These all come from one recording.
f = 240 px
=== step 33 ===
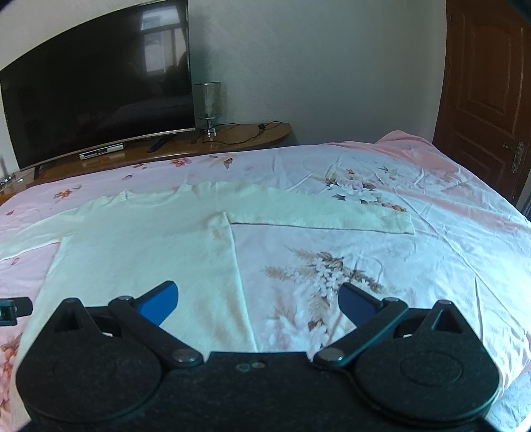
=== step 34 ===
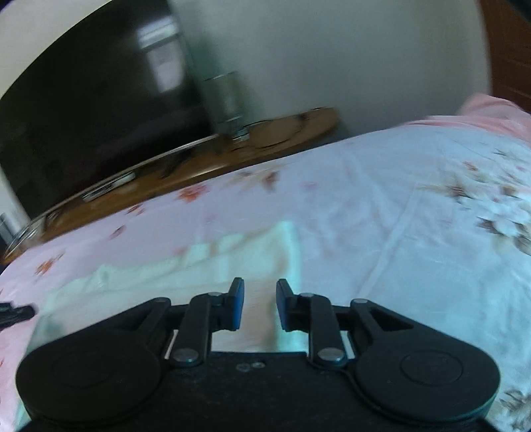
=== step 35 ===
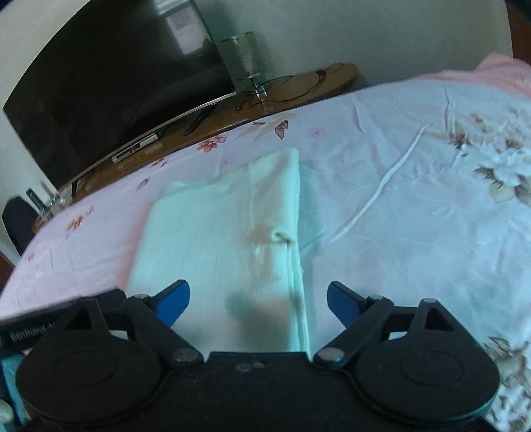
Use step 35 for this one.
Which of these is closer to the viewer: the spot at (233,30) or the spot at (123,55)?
the spot at (123,55)

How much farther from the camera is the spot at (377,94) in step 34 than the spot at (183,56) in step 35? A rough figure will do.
286 mm

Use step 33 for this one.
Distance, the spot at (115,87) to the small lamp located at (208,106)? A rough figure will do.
506 mm

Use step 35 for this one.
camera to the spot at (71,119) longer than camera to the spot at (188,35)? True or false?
true

